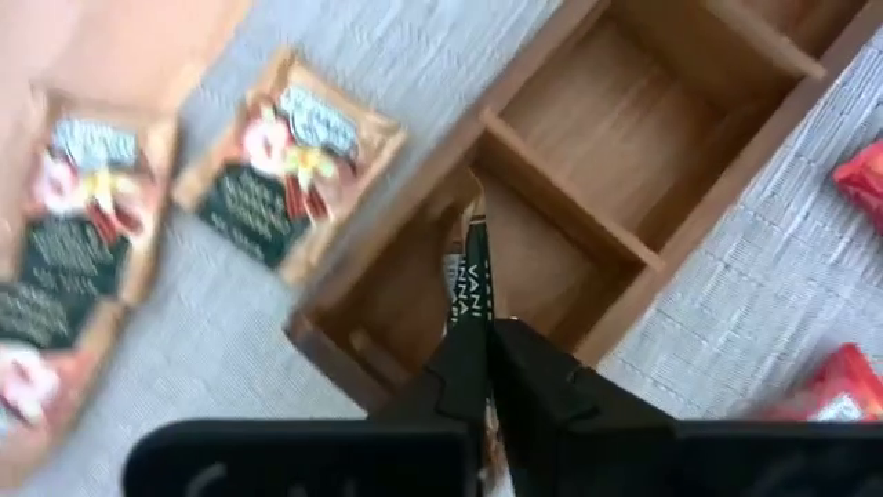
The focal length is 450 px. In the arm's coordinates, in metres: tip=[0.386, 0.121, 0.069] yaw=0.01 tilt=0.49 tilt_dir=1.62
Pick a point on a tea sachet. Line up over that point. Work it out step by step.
Tea sachet: pixel (469, 278)
Going straight down, the gripper lands at: (475, 318)
Error right in the picture ≈ -0.005 m
Error up in the picture ≈ 0.011 m
Picture right, in the arm's axes = (cos(yaw), sin(yaw)) = (cos(0.01), sin(0.01)) = (1.000, 0.010)
Picture up, in the arm's axes = (-sin(yaw), cos(yaw)) = (-0.010, 1.000)
Move = error right · picture right + error up · picture up = -0.005 · (1.000, 0.010) + 0.011 · (-0.010, 1.000) = (-0.005, 0.011) m
New position = tip + move = (0.386, 0.121) + (-0.005, 0.011) = (0.381, 0.132) m
Distance to move = √((-0.005)² + 0.011²) = 0.012 m
Lined up before the move (within 0.02 m)? 0.012 < 0.02, so yes
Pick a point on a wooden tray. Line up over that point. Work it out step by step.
Wooden tray: pixel (628, 249)
Going straight down, the gripper lands at: (475, 318)
Error right in the picture ≈ 0.045 m
Error up in the picture ≈ 0.023 m
Picture right, in the arm's axes = (cos(yaw), sin(yaw)) = (cos(0.01), sin(0.01)) = (1.000, 0.010)
Picture up, in the arm's axes = (-sin(yaw), cos(yaw)) = (-0.010, 1.000)
Move = error right · picture right + error up · picture up = 0.045 · (1.000, 0.010) + 0.023 · (-0.010, 1.000) = (0.045, 0.023) m
New position = tip + move = (0.386, 0.121) + (0.045, 0.023) = (0.431, 0.144) m
Distance to move = √(0.045² + 0.023²) = 0.051 m
Lined up before the move (within 0.02 m)? 0.051 ≥ 0.02, so no
